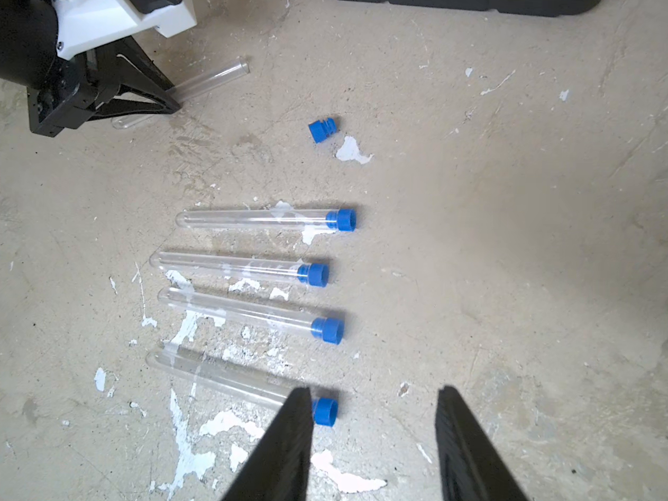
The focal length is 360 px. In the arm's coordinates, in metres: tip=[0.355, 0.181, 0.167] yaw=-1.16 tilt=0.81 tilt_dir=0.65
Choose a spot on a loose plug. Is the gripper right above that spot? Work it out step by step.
Loose plug: at (323, 130)
Spot straight below the gripper: (428, 364)
Gap right in the image ≈ -0.075 m
Gap up in the image ≈ 0.164 m
Image right, in the arm's axes = (cos(yaw), sin(yaw)) = (cos(-1.16), sin(-1.16)) = (0.399, -0.917)
Image up, in the arm's axes = (-sin(yaw), cos(yaw)) = (0.917, 0.399)
Move = gap right × image right + gap up × image up = -0.075 × (0.399, -0.917) + 0.164 × (0.917, 0.399) = (0.120, 0.134) m
Goal = tip + move = (0.355, 0.181) + (0.120, 0.134) = (0.475, 0.315) m
Distance to move = √(0.120² + 0.134²) = 0.180 m
Lined up (within 0.02 m)? 0.180 ≥ 0.02, so no
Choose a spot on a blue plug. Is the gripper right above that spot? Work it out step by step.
Blue plug: at (340, 218)
Spot straight below the gripper: (428, 364)
Gap right in the image ≈ -0.058 m
Gap up in the image ≈ 0.093 m
Image right, in the arm's axes = (cos(yaw), sin(yaw)) = (cos(-1.16), sin(-1.16)) = (0.399, -0.917)
Image up, in the arm's axes = (-sin(yaw), cos(yaw)) = (0.917, 0.399)
Move = gap right × image right + gap up × image up = -0.058 × (0.399, -0.917) + 0.093 × (0.917, 0.399) = (0.062, 0.090) m
Goal = tip + move = (0.355, 0.181) + (0.062, 0.090) = (0.417, 0.271) m
Distance to move = √(0.062² + 0.090²) = 0.109 m
Lined up (within 0.02 m)? 0.109 ≥ 0.02, so no
